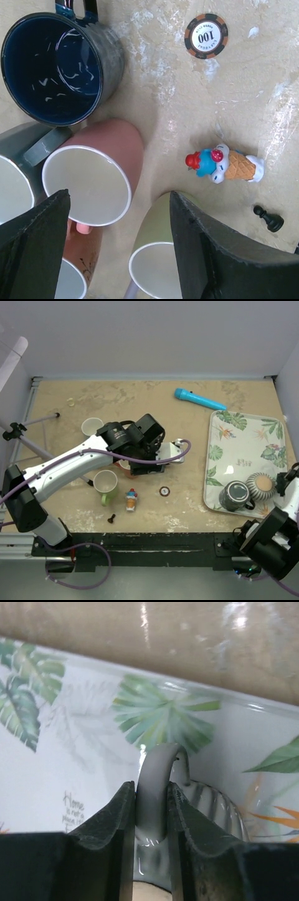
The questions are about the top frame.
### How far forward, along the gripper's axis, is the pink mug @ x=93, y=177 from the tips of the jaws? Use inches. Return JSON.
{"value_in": 2.6}

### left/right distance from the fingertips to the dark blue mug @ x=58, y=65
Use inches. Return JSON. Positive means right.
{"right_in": -2.8}

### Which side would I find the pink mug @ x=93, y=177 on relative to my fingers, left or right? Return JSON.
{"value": "left"}

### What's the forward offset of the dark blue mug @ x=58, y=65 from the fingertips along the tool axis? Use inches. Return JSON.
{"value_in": 7.0}

